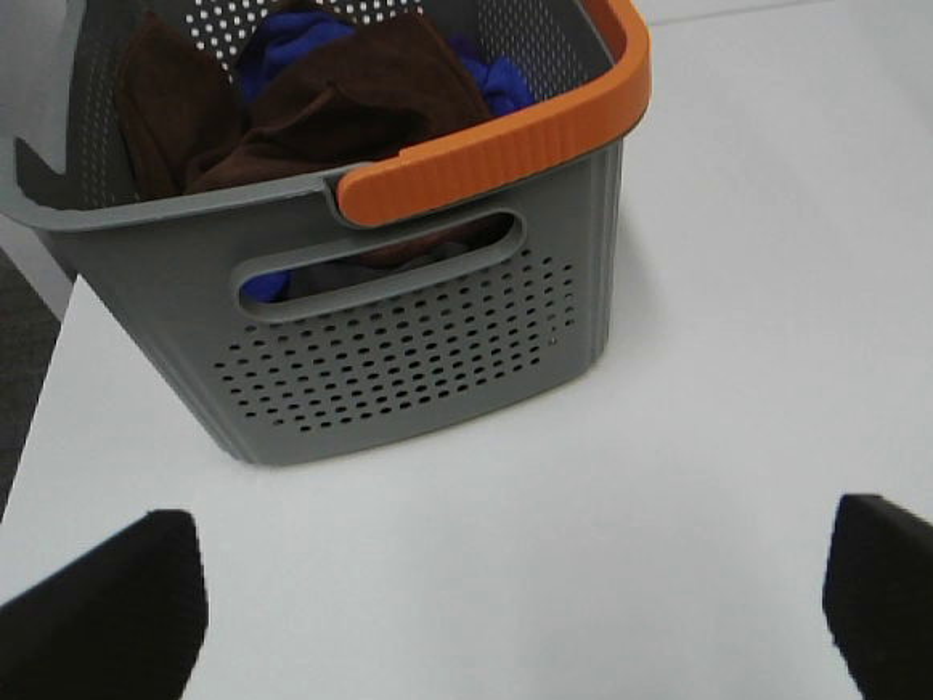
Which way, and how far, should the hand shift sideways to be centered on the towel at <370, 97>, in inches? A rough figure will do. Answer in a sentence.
Measured left/right from the fingertips, the towel at <370, 97> sits 3 in to the left.

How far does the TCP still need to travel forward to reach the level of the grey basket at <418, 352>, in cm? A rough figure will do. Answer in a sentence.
Along the tool axis, the grey basket at <418, 352> sits beyond the tool tip by 25 cm.

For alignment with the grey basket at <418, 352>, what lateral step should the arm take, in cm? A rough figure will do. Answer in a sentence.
Lining my fingers up with the grey basket at <418, 352> takes a sideways move of 4 cm to the left.

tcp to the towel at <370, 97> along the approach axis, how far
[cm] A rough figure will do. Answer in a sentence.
Measured along the approach axis, the fingertips are short of the towel at <370, 97> by 39 cm.

